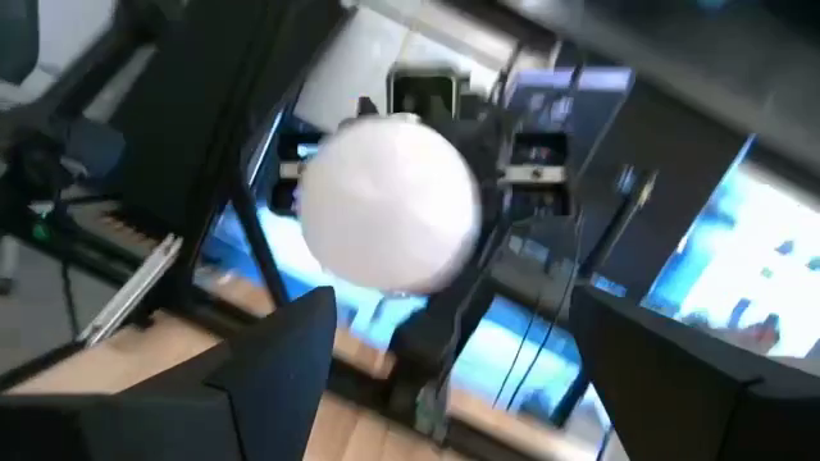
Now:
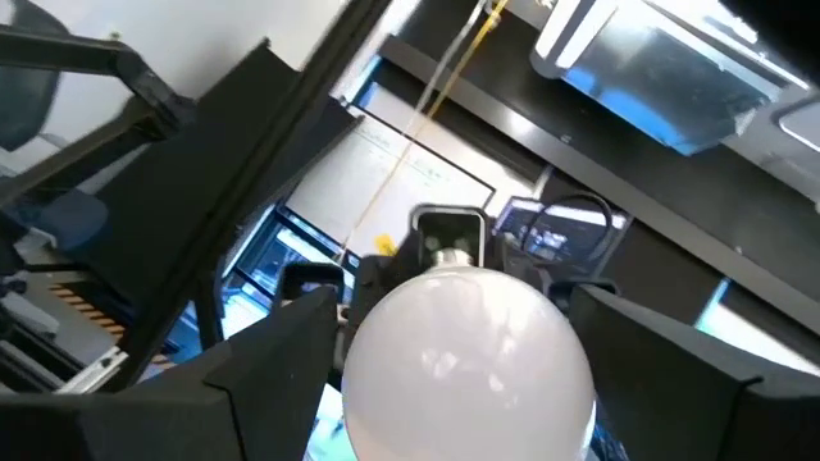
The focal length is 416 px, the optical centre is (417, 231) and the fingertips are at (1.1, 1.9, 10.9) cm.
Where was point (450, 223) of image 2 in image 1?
[428, 87]
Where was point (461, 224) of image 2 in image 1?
[439, 88]
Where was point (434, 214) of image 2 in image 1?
[409, 78]
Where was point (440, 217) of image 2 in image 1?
[417, 81]
